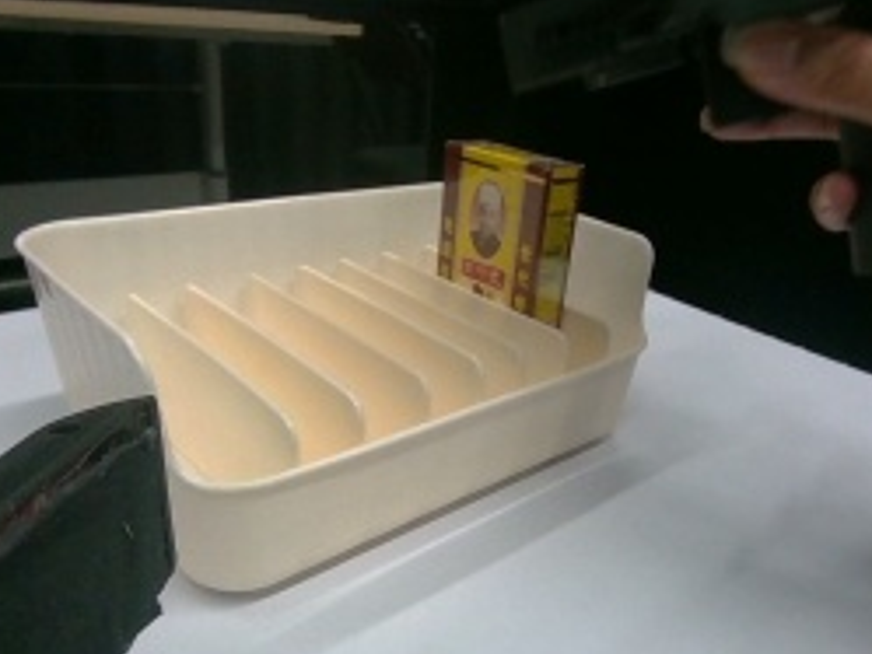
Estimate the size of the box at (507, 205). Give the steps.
Actual size ≈ 6.3 cm
Edges: (494, 297), (516, 148)
Apparent size = √((516 - 494)² + (297 - 148)²) = 151 px
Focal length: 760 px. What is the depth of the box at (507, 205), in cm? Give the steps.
Depth = focal length × actual size / apparent size = 760 × 6.3 / 151 = 31.7 cm
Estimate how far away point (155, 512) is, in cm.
8.2
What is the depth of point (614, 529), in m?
0.30
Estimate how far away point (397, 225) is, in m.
0.39
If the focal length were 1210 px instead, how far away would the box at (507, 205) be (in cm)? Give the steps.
Depth = focal length × actual size / apparent size = 1210 × 6.3 / 151 = 50.5 cm
